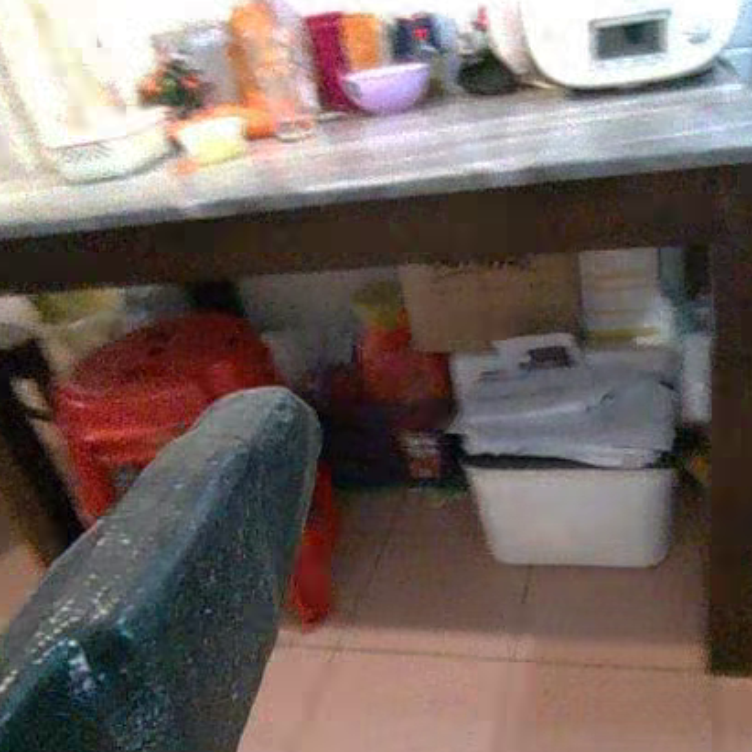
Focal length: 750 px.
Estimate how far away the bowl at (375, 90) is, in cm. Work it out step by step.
True size ≈ 12.2 cm
Edges: (347, 94), (427, 84)
Size in the image = sqrt((427 - 347)^2 + (94 - 84)^2) = 81 px
Depth = focal length * true size / size in the image = 750 * 12.2 / 81 = 113.0 cm
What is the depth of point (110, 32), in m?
1.350
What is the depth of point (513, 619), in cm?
111.1
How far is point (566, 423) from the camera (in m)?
1.099
